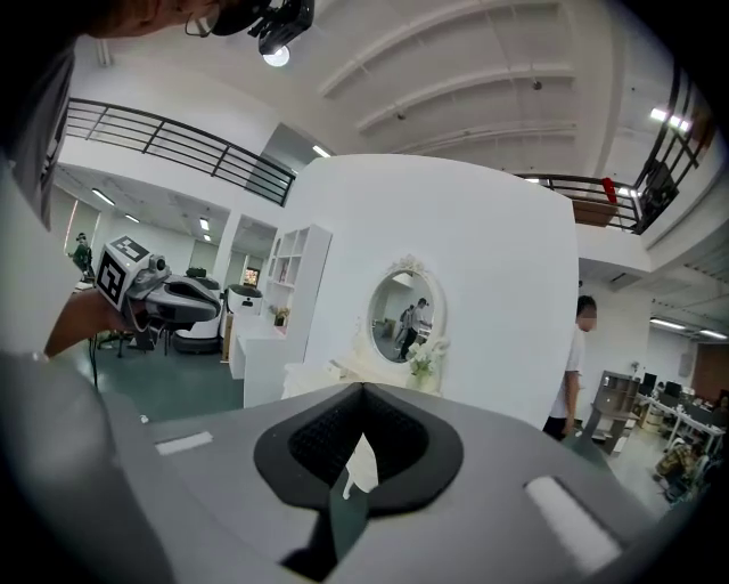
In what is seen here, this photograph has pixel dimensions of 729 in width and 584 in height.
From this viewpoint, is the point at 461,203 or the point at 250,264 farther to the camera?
the point at 250,264

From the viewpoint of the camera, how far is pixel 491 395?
2.156 ft

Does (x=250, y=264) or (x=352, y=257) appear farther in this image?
(x=250, y=264)

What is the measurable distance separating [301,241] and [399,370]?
61.53 inches

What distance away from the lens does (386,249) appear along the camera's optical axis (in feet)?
4.105

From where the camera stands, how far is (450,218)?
96.5cm

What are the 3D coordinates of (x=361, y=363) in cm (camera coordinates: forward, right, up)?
(117.6, -2.9, -49.1)

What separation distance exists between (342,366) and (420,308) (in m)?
0.637

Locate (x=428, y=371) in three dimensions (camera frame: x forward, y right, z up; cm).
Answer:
(79.2, 31.7, -38.5)

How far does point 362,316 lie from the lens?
122.7 cm

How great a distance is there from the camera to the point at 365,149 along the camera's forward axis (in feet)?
13.444

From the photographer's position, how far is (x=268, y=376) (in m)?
1.456

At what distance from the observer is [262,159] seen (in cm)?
275.2

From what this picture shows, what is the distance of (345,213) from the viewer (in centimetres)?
168.8

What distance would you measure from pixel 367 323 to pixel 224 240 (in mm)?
3110

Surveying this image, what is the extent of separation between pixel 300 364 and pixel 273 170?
4.116 m

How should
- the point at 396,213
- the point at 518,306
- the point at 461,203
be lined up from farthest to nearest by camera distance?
the point at 396,213 → the point at 461,203 → the point at 518,306

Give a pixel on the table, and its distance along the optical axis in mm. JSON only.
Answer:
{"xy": [341, 371], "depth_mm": 1060}
